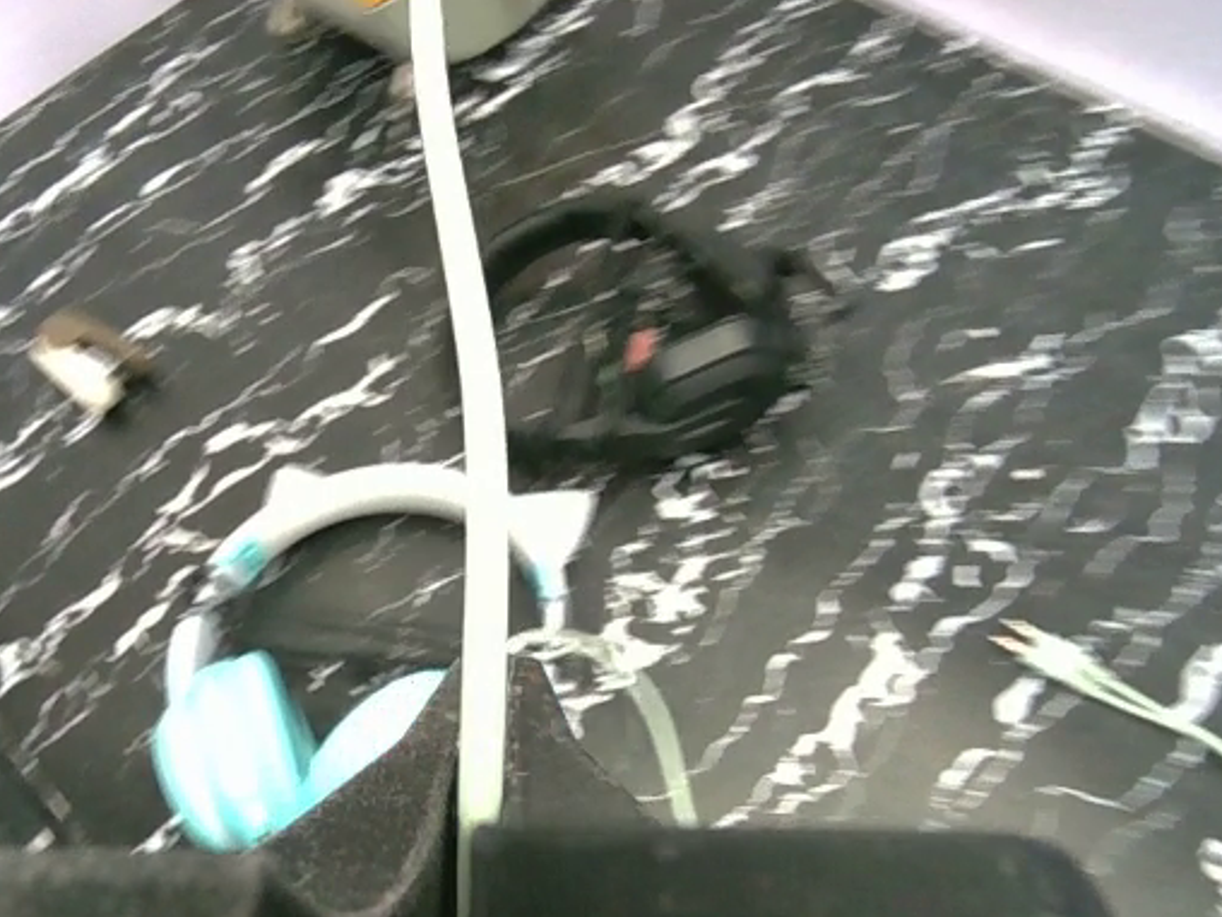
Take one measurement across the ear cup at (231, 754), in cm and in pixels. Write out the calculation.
Real span ~ 6.1 cm
Edges: (164, 791), (302, 716)
Span in pixels = sqrt((302 - 164)**2 + (791 - 716)**2) = 157 px
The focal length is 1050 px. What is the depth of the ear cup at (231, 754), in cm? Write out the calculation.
Depth = focal length * real span / span in pixels = 1050 * 6.1 / 157 = 40.8 cm
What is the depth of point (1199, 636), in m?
0.47
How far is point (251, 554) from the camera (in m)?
0.51
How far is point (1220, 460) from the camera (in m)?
0.51
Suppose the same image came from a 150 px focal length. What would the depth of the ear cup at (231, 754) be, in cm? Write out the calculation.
Depth = focal length * real span / span in pixels = 150 * 6.1 / 157 = 5.8 cm
